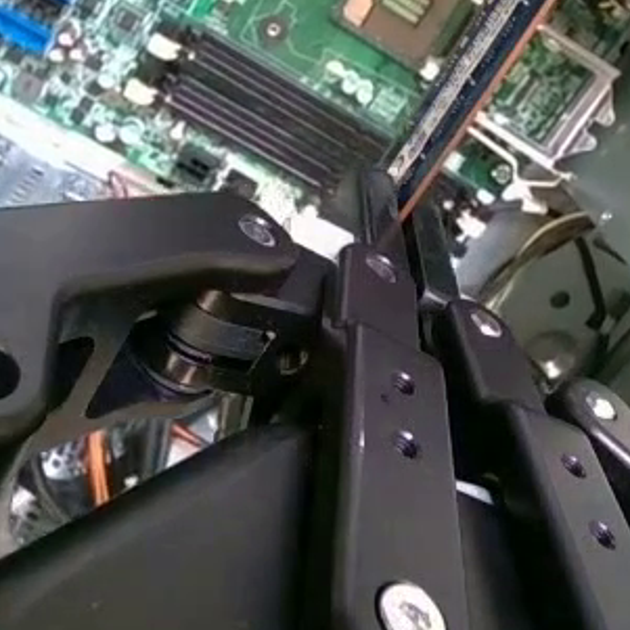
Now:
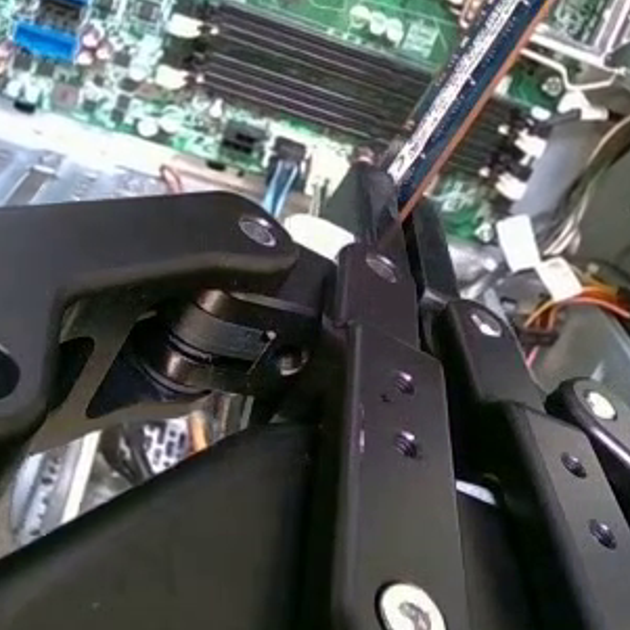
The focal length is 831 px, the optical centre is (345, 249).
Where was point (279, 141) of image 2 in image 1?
[232, 173]
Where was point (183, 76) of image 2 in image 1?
[151, 93]
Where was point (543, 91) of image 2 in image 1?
[491, 176]
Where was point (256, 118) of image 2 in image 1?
[214, 146]
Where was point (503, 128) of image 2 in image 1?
[448, 204]
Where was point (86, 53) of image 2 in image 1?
[59, 50]
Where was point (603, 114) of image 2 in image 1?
[543, 209]
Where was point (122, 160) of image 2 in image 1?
[73, 158]
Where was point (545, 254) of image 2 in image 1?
hidden
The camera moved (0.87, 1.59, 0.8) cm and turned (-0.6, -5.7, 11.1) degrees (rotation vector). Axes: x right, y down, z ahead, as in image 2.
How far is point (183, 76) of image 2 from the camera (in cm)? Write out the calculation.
In image 1: (151, 93)
Lens distortion: small
Without the rotation = (151, 93) rotated by (0.6, 5.7, -11.1) degrees = (209, 119)
Disparity in y = 119 - 76 = 43 px
Pixels from centre = 119 - 249 = -130 px
Depth = (focal length * move down - pixels from centre * move ahead) / disparity = (831 * 1.59 - (-130) * 0.8) / 43 = (1321.29 - (-104)) / 43 = 1425.29 / 43 = 33.1 cm
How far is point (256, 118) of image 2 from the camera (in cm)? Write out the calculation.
In image 1: (214, 146)
Lens distortion: small
Without the rotation = (214, 146) rotated by (0.6, 5.7, -11.1) degrees = (279, 157)
Disparity in y = 157 - 118 = 39 px
Pixels from centre = 157 - 249 = -92 px
Depth = (focal length * move down - pixels from centre * move ahead) / disparity = (831 * 1.59 - (-92) * 0.8) / 39 = (1321.29 - (-73.6)) / 39 = 1394.89 / 39 = 35.8 cm
